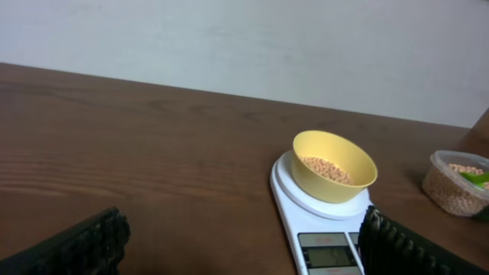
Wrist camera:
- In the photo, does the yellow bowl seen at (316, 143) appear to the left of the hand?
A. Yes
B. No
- B
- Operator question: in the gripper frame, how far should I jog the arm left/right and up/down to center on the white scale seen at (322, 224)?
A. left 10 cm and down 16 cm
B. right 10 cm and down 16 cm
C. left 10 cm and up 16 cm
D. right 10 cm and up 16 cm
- B
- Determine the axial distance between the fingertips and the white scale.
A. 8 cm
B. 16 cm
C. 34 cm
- B
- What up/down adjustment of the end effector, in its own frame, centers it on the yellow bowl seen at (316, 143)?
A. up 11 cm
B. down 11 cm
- B
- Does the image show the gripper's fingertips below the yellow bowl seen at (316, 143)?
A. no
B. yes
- B
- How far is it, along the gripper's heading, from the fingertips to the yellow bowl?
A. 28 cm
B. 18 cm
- A
